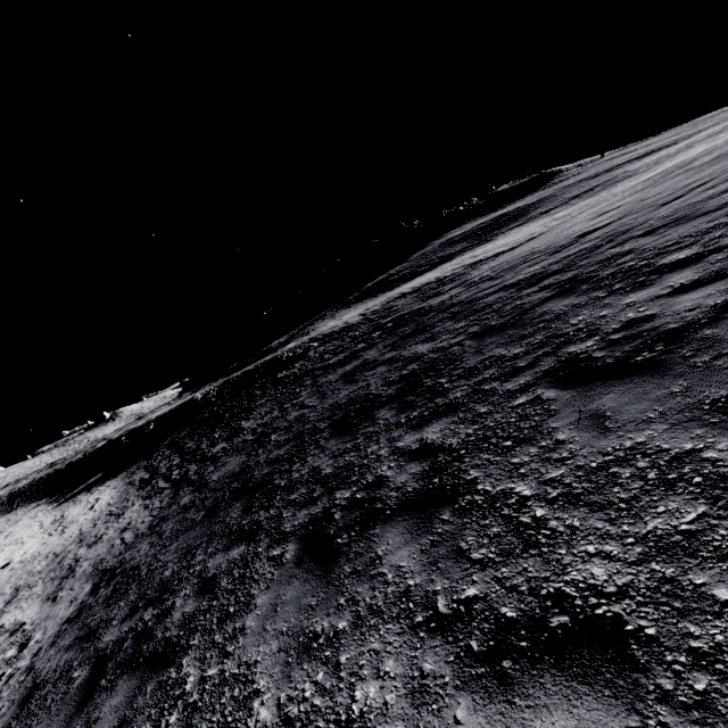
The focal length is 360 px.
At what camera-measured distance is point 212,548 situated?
724cm

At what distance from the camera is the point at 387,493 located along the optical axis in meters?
4.95

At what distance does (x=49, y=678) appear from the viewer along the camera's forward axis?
6535 mm

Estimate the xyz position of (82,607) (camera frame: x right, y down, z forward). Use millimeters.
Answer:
(-7058, 6117, 9125)

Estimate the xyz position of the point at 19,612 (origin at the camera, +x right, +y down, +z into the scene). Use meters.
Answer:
(-10.27, 7.42, 10.87)

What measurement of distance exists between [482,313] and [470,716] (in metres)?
9.25

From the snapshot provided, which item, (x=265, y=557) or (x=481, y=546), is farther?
(x=265, y=557)

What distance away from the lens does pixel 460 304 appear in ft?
43.7

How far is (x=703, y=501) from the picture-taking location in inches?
92.4

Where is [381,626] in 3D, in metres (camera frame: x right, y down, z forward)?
(0.15, 2.22, 3.09)

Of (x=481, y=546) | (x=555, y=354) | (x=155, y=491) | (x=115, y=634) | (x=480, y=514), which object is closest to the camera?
(x=481, y=546)

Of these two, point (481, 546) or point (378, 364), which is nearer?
point (481, 546)

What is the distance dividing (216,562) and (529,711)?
599cm

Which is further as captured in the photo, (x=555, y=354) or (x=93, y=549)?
(x=93, y=549)

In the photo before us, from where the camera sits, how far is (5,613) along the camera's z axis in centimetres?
1118

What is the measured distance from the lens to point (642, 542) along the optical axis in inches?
93.0

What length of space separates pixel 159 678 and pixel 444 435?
15.4 ft

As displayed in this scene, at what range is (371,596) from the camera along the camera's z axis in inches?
136

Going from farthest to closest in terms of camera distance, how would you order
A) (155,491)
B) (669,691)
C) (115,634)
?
(155,491), (115,634), (669,691)

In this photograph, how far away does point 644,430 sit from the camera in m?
3.16

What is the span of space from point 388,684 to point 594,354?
4313mm

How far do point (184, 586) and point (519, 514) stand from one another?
614 centimetres

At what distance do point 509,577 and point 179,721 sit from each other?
357cm
